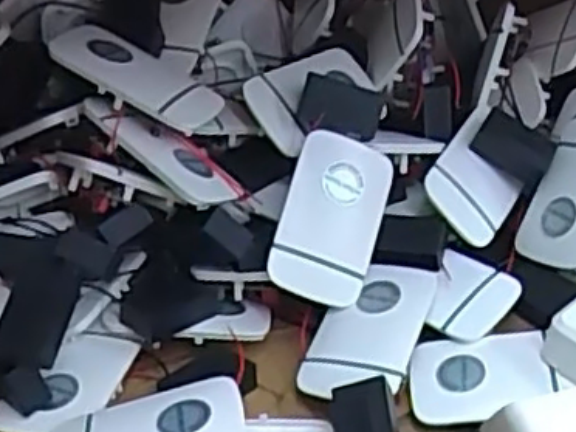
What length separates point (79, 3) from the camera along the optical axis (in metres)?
0.602

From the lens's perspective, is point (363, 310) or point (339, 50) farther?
point (339, 50)

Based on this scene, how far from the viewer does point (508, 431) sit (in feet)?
1.409

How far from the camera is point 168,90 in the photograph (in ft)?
1.710

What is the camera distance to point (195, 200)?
50.5cm

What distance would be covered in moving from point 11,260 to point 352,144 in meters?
0.203

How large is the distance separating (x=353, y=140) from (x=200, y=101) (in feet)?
0.303

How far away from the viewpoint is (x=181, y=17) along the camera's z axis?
23.82 inches

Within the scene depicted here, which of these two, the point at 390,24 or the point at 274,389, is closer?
the point at 274,389

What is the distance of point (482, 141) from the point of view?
581 millimetres

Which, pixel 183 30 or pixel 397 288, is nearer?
pixel 397 288

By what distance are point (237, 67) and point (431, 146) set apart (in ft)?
0.478

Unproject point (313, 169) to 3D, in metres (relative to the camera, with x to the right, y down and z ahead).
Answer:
(0.015, -0.027, 0.538)

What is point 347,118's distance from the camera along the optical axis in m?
0.551

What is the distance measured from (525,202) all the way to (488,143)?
0.153 ft

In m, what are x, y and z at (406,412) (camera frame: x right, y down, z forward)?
(0.064, 0.107, 0.501)

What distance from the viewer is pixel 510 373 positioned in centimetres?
49.7

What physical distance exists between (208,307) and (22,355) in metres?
0.115

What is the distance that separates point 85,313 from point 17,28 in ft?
0.662

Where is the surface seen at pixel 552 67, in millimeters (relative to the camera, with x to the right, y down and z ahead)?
(176, -99, 611)

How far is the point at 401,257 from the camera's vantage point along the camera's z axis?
0.551 m
